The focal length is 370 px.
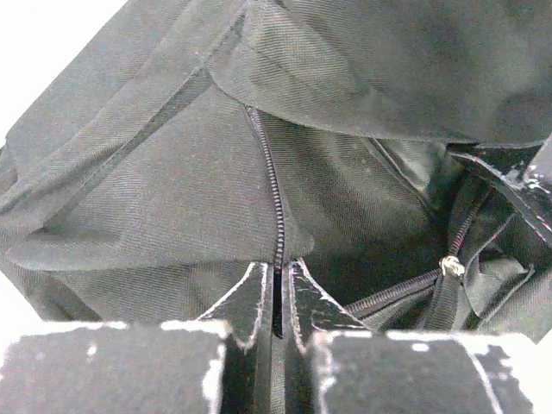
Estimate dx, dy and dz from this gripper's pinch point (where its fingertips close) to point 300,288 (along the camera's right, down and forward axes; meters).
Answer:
(0.005, 0.002, -0.052)

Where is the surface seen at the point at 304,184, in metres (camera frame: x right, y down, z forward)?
(0.015, -0.012, 0.202)

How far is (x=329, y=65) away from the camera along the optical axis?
0.18 metres

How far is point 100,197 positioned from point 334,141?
0.12 metres

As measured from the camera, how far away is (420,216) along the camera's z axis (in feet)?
0.70

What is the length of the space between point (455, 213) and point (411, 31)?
0.10 m

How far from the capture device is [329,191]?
0.21 m

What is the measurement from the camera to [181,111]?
18.6 cm

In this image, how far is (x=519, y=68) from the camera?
0.22 metres

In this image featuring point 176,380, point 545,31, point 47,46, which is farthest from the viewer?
point 47,46

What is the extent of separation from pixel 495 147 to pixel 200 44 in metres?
0.15

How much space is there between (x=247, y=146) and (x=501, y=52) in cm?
16.8

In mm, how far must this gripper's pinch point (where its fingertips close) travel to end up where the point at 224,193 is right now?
44

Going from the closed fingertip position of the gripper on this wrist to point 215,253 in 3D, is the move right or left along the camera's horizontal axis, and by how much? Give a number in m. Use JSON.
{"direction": "left", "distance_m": 0.030}

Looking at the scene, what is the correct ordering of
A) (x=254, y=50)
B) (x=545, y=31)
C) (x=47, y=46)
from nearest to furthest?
(x=254, y=50) < (x=545, y=31) < (x=47, y=46)

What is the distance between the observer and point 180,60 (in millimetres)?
189

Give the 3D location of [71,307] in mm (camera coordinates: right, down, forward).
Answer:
(-115, 57, 210)

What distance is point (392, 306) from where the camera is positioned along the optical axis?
0.18 metres

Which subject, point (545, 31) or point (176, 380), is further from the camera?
point (545, 31)

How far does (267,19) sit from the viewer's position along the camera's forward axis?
0.17 metres

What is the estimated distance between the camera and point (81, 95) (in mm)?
210

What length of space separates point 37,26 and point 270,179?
0.930ft

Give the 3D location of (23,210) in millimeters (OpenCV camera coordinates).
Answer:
(-131, 2, 194)

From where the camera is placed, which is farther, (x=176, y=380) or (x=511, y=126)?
(x=511, y=126)

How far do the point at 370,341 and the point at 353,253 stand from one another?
0.19 meters

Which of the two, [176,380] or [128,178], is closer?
[176,380]

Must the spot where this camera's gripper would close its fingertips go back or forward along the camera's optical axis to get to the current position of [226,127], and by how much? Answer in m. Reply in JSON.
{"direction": "forward", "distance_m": 0.031}
